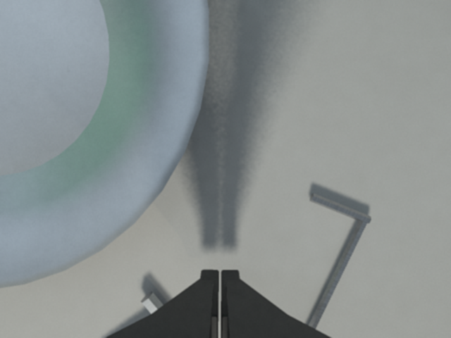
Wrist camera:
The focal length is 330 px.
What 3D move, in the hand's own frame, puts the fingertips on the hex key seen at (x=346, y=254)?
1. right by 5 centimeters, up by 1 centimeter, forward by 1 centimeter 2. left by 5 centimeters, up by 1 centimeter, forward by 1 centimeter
1. right by 5 centimeters, up by 1 centimeter, forward by 1 centimeter
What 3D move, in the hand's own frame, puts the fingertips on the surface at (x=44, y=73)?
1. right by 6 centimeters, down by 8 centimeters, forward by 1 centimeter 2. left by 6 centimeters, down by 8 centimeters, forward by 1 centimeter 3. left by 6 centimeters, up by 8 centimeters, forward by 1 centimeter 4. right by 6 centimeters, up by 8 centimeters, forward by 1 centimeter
3. left by 6 centimeters, up by 8 centimeters, forward by 1 centimeter
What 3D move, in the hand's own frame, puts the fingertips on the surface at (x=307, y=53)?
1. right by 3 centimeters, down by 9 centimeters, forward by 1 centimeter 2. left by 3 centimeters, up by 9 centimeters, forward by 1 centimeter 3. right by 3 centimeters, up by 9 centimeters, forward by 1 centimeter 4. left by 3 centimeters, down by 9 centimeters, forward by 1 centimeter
3. right by 3 centimeters, up by 9 centimeters, forward by 1 centimeter
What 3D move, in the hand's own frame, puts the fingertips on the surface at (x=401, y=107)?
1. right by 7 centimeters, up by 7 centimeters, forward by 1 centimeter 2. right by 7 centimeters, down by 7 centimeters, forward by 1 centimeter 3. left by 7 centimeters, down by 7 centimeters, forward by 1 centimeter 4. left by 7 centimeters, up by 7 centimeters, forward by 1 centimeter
1. right by 7 centimeters, up by 7 centimeters, forward by 1 centimeter
